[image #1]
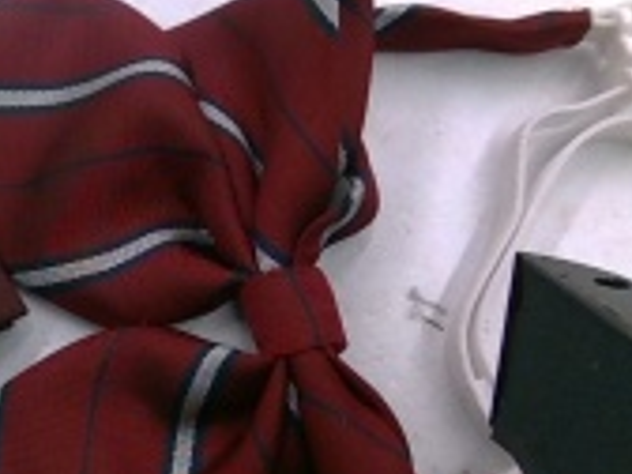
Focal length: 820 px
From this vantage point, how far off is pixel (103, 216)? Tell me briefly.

Pixel (103, 216) lies at roughly 15.4 centimeters from the camera.

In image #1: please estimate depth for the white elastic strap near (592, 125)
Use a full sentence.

The white elastic strap near (592, 125) has a depth from the camera of 17.1 centimeters.

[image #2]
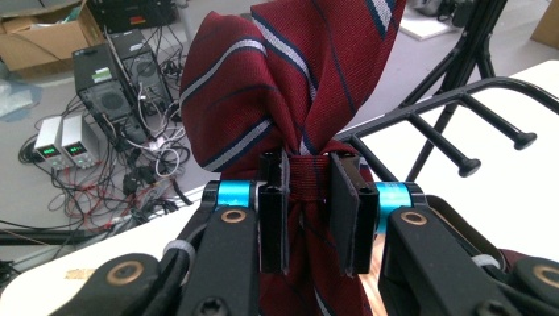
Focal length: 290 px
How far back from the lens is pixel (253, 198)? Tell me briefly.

By my estimate, pixel (253, 198) is 8.5 centimeters from the camera.

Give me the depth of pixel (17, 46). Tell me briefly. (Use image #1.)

The depth at pixel (17, 46) is 16.0 centimeters.

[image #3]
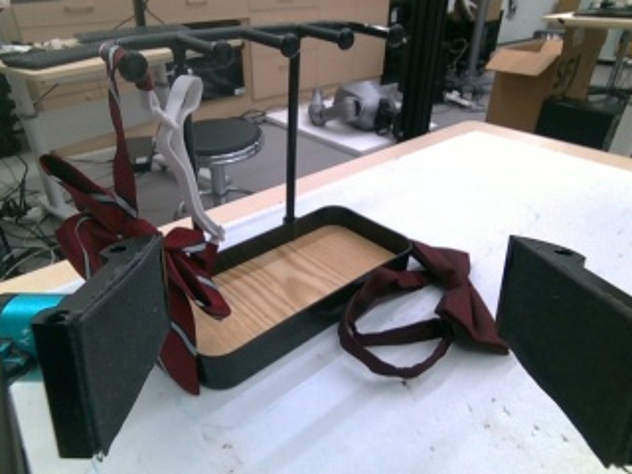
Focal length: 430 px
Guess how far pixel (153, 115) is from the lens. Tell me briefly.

The z-distance from the camera to pixel (153, 115) is 21.4 centimeters.

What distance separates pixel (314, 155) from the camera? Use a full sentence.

From where the picture was taken, pixel (314, 155) is about 229.6 centimeters away.

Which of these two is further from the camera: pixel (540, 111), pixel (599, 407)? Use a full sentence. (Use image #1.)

Of the pair pixel (540, 111) and pixel (599, 407), the one farther out is pixel (540, 111).

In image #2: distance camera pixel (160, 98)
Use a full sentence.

Relative to the camera, pixel (160, 98) sits at a depth of 147.4 centimeters.

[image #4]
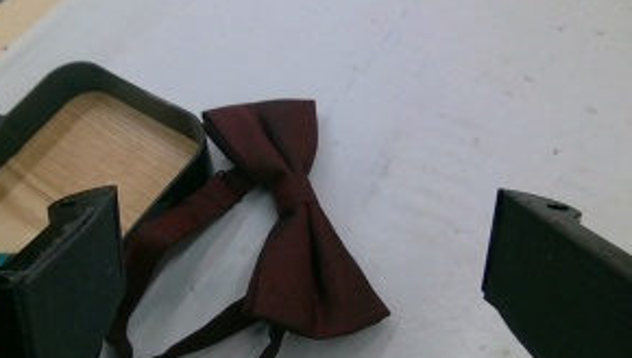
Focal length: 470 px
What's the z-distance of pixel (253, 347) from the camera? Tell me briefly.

The camera is separated from pixel (253, 347) by 18.8 centimeters.

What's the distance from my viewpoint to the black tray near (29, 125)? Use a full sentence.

Along the camera's viewing axis, the black tray near (29, 125) is 22.5 centimeters out.

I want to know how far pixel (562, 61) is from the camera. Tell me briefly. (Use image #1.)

Along the camera's viewing axis, pixel (562, 61) is 18.3 centimeters out.

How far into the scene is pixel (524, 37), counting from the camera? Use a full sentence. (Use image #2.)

The estimated depth of pixel (524, 37) from the camera is 186.4 centimeters.

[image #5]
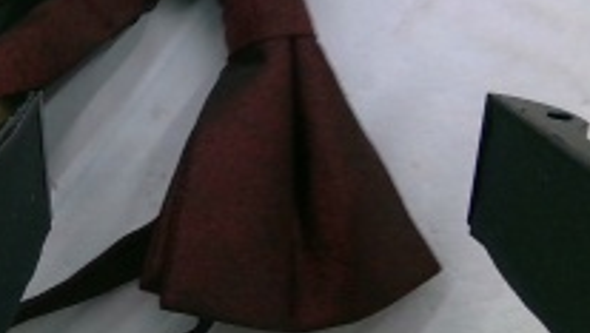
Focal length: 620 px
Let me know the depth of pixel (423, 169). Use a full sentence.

In this image, the depth of pixel (423, 169) is roughly 13.9 centimeters.

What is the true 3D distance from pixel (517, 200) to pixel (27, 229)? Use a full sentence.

The actual distance between pixel (517, 200) and pixel (27, 229) is close to 7.1 centimeters.

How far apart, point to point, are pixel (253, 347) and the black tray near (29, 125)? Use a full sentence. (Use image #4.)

The estimated distance from the black tray near (29, 125) to pixel (253, 347) is 15.8 centimeters.

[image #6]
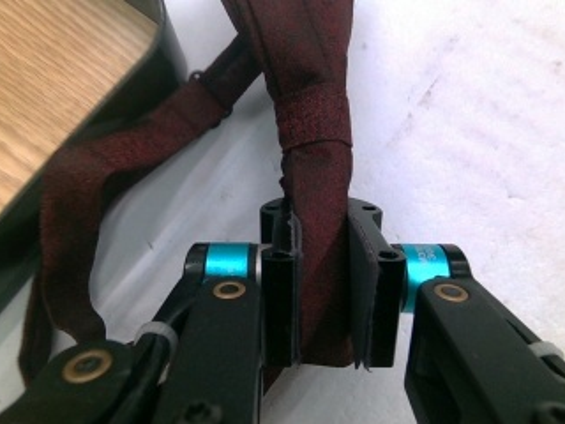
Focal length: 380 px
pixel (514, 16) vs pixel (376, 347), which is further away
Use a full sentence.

Of pixel (514, 16) and pixel (376, 347), the camera is farther from pixel (514, 16).

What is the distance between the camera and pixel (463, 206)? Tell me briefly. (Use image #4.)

Pixel (463, 206) has a depth from the camera of 22.2 centimeters.

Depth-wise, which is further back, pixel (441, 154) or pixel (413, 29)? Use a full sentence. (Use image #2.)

Of the two, pixel (441, 154) and pixel (413, 29), the farther is pixel (413, 29).

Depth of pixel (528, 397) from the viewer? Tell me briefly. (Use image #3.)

Pixel (528, 397) has a depth from the camera of 26.6 centimeters.

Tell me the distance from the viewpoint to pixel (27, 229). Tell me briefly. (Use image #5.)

Pixel (27, 229) is at a depth of 8.8 centimeters.

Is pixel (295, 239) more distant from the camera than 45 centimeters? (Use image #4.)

No

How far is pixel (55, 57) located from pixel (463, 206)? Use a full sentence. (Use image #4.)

The direct distance between pixel (55, 57) and pixel (463, 206) works out to 24.4 centimeters.

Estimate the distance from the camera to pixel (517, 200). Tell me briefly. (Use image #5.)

The range from the camera to pixel (517, 200) is 9.4 centimeters.

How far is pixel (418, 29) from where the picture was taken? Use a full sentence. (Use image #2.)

From where the picture was taken, pixel (418, 29) is about 192.7 centimeters away.

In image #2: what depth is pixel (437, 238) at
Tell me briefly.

Pixel (437, 238) has a depth from the camera of 6.2 centimeters.

